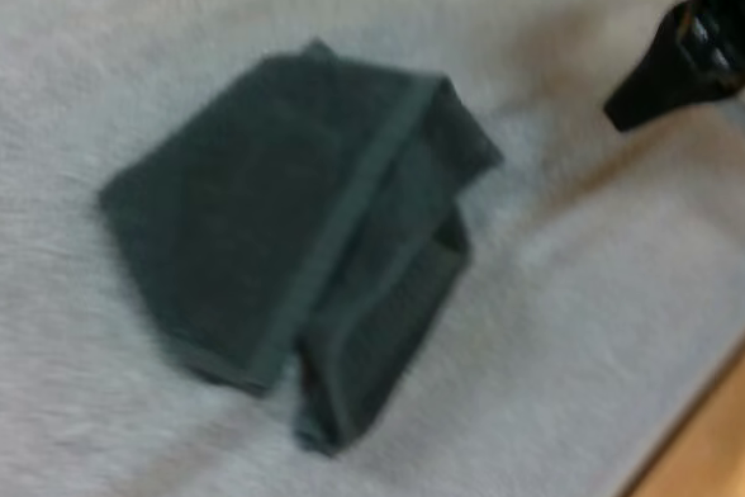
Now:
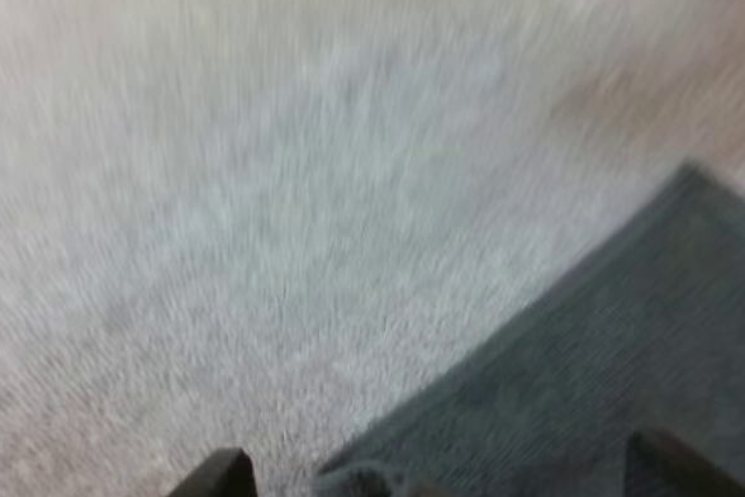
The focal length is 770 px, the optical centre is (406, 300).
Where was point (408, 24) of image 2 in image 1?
out of view
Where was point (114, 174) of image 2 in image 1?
out of view
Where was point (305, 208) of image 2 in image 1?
out of view
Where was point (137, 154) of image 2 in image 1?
out of view
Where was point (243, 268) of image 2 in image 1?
out of view
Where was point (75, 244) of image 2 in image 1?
out of view
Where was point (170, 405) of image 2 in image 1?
out of view
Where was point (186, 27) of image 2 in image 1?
out of view
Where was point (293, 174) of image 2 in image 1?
out of view
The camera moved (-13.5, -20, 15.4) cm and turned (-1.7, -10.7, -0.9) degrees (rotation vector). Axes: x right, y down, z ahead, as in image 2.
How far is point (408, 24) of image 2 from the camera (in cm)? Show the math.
Same point in image 1: out of view, so can't triangulate
Depth by eye: about 32.3 cm
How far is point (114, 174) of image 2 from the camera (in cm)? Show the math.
Same point in image 1: out of view, so can't triangulate
Depth by eye: about 27.8 cm
